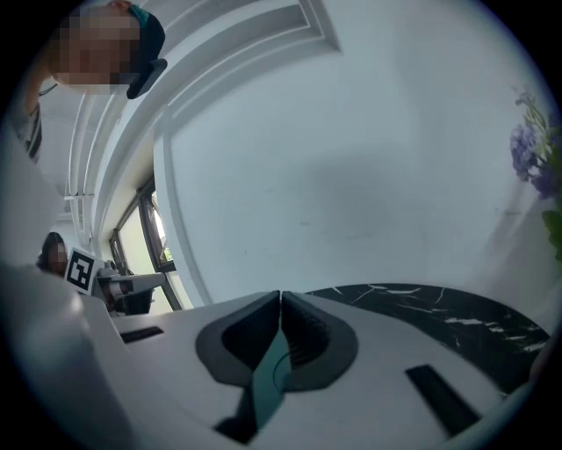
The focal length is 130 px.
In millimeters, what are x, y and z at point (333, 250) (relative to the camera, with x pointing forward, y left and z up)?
(397, -159, -80)

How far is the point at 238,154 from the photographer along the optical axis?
1.428 ft

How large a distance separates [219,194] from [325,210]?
39.0 cm

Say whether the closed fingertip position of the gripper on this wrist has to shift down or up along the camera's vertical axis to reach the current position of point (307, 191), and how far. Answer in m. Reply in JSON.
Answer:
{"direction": "up", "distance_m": 0.158}

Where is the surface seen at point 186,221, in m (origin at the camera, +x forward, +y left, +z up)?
(0.532, 0.443, 0.016)

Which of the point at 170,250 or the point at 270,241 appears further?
the point at 170,250

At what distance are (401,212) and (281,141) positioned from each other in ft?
1.46

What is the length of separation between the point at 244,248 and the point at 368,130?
1.917ft

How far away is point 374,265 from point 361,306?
14.8cm

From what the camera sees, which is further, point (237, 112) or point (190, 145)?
point (190, 145)

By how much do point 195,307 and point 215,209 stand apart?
1.690 feet

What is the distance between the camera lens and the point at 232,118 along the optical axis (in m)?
0.42

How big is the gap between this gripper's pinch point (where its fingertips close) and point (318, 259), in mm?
334

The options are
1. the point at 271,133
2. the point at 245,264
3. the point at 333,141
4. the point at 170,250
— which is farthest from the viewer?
the point at 170,250

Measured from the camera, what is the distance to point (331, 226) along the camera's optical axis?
39.0 centimetres

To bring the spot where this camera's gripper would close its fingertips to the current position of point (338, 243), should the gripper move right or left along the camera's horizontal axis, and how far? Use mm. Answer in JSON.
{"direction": "right", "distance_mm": 180}

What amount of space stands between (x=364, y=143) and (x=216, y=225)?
0.60m

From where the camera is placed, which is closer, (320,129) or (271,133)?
(320,129)

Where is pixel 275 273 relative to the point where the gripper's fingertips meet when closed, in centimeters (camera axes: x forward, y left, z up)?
(34.8, 1.9, -12.0)

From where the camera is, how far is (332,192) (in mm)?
378

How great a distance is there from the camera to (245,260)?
1.568 feet

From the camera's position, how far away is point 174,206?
20.37 inches

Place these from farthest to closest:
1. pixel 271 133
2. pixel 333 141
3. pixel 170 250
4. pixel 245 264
pixel 170 250, pixel 245 264, pixel 271 133, pixel 333 141

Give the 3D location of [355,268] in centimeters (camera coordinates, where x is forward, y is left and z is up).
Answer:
(38.4, -23.4, -13.9)

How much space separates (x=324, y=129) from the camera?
0.36 metres

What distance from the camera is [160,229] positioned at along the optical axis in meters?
1.13

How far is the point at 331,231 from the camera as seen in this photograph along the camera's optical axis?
0.39m
